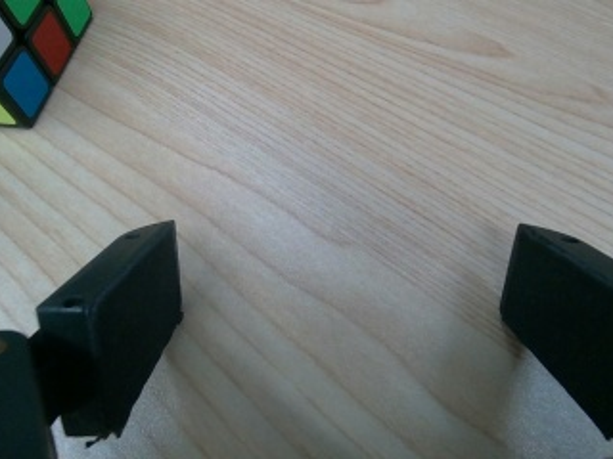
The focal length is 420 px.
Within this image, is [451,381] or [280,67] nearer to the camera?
[451,381]

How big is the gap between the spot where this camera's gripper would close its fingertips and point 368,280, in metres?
0.013

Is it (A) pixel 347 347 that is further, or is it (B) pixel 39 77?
(B) pixel 39 77

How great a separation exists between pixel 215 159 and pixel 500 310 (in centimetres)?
8.6

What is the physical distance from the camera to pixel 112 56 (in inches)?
5.59

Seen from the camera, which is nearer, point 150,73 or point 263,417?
point 263,417

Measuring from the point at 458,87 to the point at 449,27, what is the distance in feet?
0.097

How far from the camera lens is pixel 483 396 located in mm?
92

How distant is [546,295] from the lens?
7.8cm

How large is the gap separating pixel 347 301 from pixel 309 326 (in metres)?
0.011

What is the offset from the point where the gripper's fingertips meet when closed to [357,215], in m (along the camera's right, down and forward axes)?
(0.007, -0.010, 0.001)

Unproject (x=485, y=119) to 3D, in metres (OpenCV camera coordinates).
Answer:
(0.056, -0.034, 0.130)

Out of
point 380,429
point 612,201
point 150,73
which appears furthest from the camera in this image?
point 150,73

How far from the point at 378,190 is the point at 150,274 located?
0.223 feet

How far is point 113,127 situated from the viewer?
127mm

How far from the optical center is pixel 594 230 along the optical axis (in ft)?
0.367

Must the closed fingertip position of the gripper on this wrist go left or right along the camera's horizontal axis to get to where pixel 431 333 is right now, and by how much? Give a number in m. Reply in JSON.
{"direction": "right", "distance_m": 0.022}

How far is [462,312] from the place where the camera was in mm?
101

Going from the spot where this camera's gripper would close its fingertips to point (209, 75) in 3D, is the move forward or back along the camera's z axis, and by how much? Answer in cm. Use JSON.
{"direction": "forward", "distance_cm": 2.5}

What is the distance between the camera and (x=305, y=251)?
0.108 meters

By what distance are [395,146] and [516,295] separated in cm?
5.6

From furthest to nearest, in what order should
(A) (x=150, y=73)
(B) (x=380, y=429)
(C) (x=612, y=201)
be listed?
(A) (x=150, y=73), (C) (x=612, y=201), (B) (x=380, y=429)

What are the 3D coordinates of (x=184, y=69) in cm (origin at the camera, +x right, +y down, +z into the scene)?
(-4.1, -5.4, 13.9)

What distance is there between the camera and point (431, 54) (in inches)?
5.64

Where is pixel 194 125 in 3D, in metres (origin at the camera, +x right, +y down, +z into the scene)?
(-0.035, -0.032, 0.128)

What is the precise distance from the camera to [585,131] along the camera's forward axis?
128 millimetres

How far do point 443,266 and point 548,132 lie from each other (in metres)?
0.059
